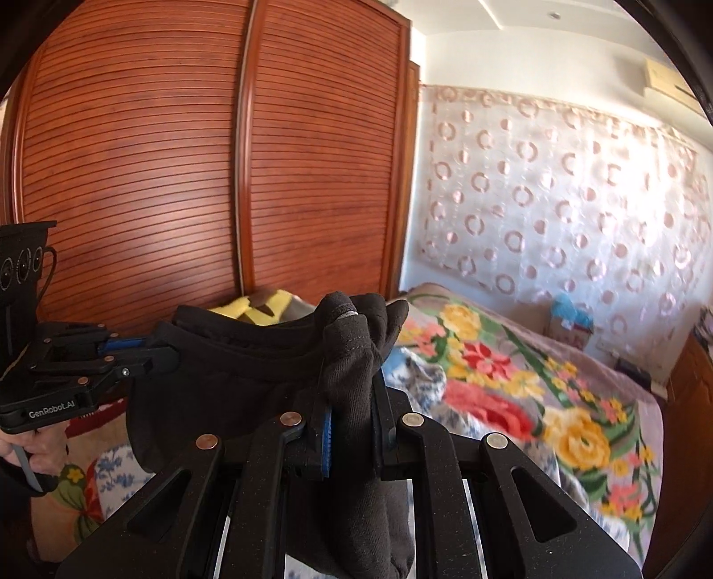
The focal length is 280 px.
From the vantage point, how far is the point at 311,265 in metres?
0.986

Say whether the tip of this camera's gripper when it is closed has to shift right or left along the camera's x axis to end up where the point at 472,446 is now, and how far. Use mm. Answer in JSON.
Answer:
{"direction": "right", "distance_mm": 36}

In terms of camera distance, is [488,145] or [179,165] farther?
[488,145]

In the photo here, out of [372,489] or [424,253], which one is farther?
[424,253]

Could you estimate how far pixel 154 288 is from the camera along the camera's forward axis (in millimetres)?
639

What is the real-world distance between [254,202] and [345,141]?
40.8cm

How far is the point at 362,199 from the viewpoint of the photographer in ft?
3.447

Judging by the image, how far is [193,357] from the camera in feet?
0.517

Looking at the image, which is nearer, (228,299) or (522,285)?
(228,299)

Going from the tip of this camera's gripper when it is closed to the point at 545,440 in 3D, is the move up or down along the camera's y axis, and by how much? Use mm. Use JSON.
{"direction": "down", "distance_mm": 406}

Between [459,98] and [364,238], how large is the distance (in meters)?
1.497

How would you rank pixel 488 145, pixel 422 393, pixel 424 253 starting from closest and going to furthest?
pixel 422 393 → pixel 488 145 → pixel 424 253

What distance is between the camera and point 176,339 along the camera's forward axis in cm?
16.1

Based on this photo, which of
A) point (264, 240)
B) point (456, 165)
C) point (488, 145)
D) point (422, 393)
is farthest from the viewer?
point (456, 165)

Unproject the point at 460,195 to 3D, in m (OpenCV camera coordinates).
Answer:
(0.826, -0.733, 1.812)

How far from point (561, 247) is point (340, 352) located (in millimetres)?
1910

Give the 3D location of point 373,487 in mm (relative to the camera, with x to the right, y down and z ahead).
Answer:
(8, 65, 77)

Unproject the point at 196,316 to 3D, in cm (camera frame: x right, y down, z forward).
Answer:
(-10.9, 1.6, 17.5)

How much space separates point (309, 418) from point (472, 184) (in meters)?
2.048

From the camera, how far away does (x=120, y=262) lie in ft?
1.765

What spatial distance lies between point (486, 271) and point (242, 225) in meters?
1.714

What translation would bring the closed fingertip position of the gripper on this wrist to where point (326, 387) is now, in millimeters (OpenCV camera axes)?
(-9, -3, -34)

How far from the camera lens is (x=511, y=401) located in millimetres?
748

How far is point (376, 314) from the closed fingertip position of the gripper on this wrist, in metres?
0.032

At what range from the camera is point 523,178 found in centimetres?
143.2

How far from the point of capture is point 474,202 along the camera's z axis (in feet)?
5.756

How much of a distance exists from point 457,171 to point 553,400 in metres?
1.661
